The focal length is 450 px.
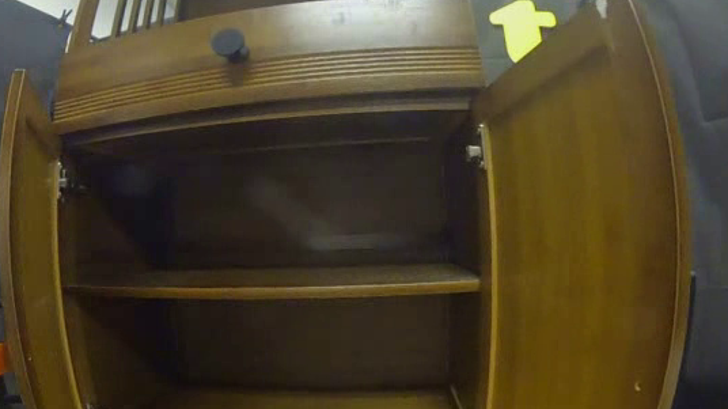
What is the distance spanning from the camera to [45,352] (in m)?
0.356

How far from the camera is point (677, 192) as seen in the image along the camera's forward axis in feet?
0.578

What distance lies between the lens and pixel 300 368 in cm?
80.0

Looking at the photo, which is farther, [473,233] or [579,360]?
[473,233]

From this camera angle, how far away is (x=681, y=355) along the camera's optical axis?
0.557 ft

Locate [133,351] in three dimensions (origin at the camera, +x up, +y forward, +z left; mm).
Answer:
(-270, 611, 380)

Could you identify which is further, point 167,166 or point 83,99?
point 167,166

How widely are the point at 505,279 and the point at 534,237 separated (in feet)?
0.280

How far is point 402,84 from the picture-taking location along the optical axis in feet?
1.565

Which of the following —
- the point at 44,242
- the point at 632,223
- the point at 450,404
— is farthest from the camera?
the point at 450,404

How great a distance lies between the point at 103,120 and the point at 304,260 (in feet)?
1.563

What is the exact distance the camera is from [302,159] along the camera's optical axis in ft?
2.695

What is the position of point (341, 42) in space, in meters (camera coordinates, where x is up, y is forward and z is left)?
(0.218, 0.485, 0.024)

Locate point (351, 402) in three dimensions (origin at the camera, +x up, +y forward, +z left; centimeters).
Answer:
(-39.2, 69.1, 1.8)

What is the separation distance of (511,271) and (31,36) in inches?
65.77

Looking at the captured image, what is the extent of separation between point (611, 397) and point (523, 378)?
0.151 meters

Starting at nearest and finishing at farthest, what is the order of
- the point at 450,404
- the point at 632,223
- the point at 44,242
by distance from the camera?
1. the point at 632,223
2. the point at 44,242
3. the point at 450,404

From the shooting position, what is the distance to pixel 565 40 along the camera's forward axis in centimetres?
27.2

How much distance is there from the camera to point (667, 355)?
6.77 inches

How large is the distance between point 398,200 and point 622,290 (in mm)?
609

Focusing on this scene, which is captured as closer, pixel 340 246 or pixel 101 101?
pixel 101 101

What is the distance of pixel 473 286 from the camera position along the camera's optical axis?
0.487 metres

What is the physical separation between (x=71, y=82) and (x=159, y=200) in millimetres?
362
